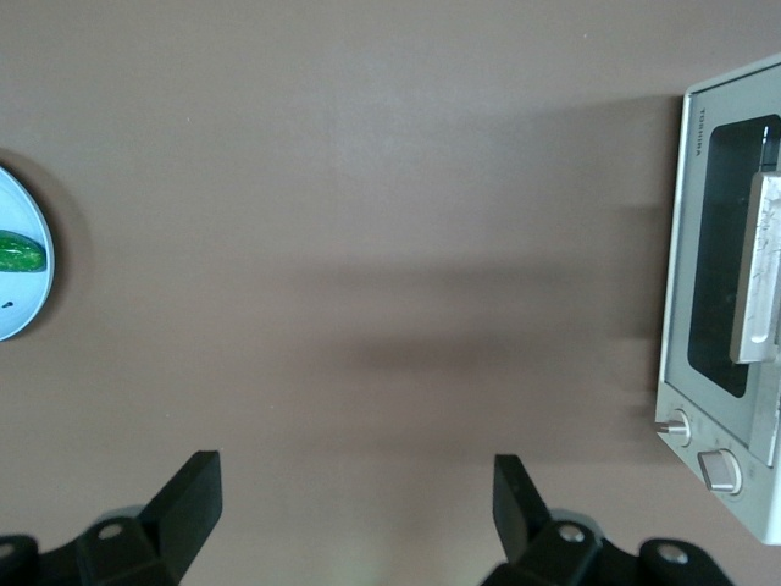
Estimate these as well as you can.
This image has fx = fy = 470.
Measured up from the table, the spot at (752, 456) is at 18 centimetres.
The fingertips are 38 centimetres off the table.
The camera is 52 centimetres above the table.
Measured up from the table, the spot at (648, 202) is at 0 centimetres.
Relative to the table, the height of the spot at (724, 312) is 12 centimetres.
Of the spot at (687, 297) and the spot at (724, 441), the spot at (724, 441) is higher.
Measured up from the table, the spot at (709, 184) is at 8 centimetres.
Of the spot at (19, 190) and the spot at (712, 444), the spot at (712, 444) is higher.
